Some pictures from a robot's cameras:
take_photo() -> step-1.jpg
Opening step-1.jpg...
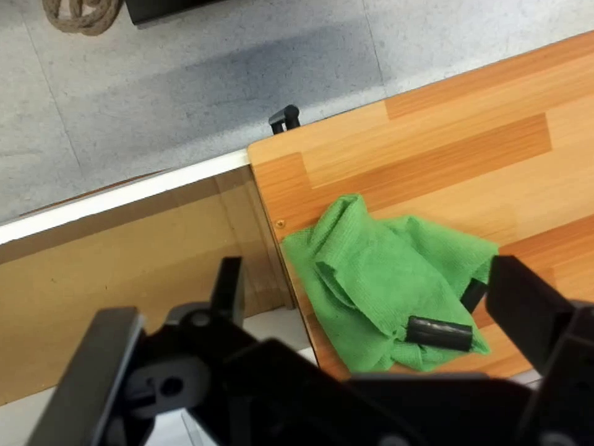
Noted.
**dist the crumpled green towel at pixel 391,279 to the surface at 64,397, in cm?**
24.9

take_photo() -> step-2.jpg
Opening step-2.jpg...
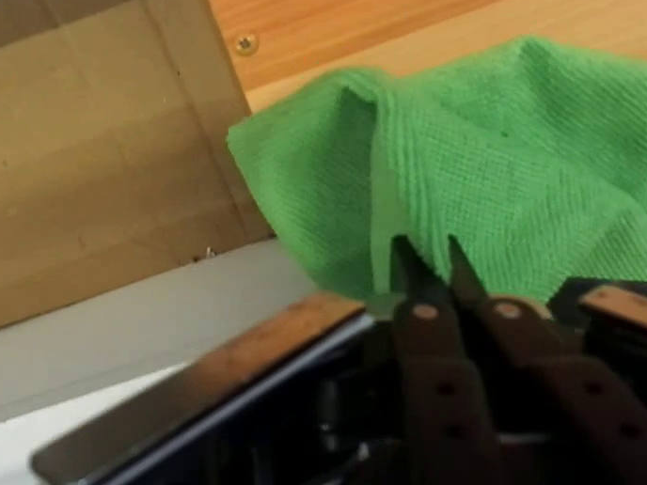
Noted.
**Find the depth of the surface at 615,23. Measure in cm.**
22.0

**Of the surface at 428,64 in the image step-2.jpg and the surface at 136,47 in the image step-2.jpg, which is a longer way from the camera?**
surface at 136,47 in the image step-2.jpg

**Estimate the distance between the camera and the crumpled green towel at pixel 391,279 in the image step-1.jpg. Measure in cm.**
30.8

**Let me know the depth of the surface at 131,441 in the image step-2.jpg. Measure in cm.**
9.1

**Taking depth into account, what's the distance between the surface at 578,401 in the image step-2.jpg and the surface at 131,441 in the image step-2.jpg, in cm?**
5.9

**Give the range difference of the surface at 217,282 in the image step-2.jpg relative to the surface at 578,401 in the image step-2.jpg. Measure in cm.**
22.2

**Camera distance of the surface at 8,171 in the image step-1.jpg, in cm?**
85.5

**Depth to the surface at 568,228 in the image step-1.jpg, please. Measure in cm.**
36.6

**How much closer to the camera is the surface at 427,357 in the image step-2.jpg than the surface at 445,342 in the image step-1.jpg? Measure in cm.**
20.5

